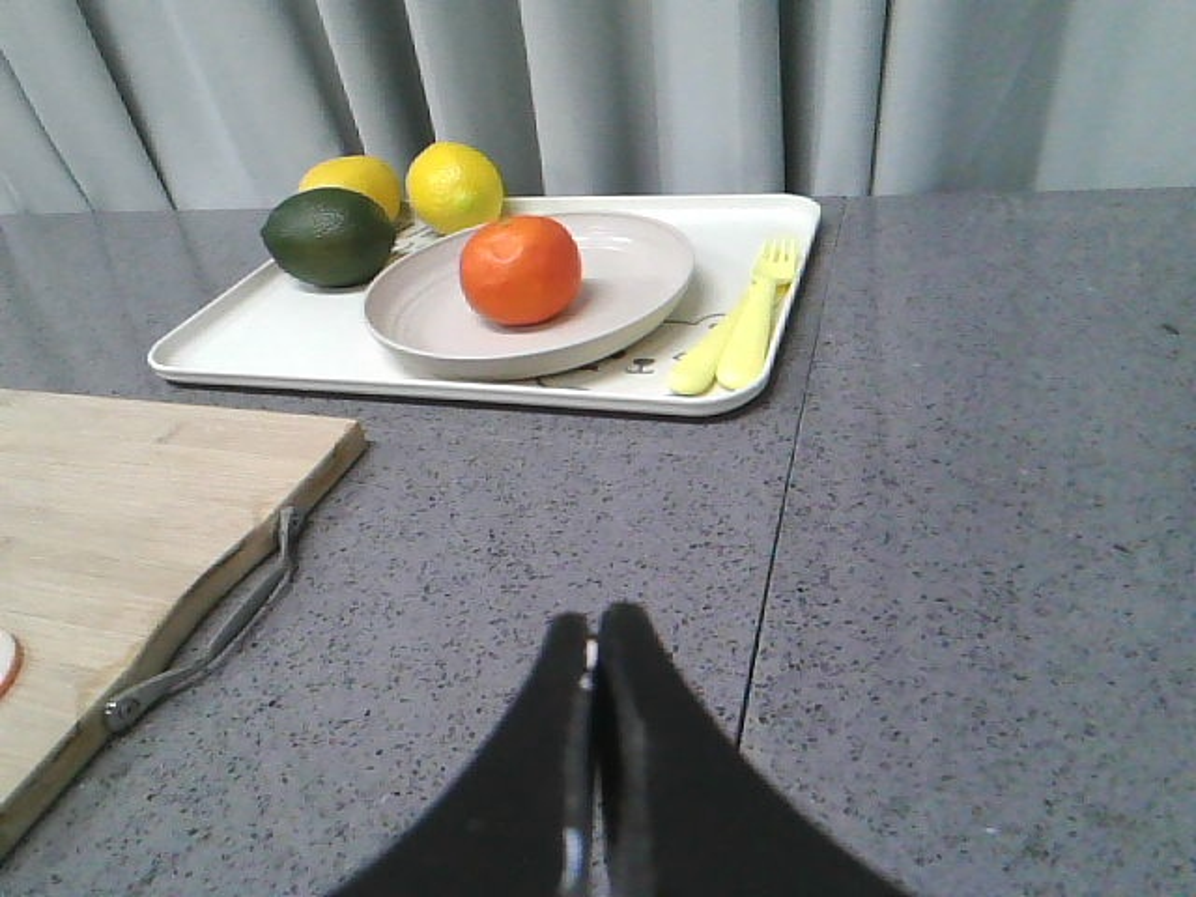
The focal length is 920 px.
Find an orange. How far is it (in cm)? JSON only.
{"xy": [520, 262], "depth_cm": 50.8}
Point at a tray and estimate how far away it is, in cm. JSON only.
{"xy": [271, 331], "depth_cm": 59.2}
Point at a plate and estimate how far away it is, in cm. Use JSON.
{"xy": [638, 260], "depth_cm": 60.4}
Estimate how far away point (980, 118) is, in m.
0.633
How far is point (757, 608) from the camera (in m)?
0.343
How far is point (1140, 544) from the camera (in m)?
0.344
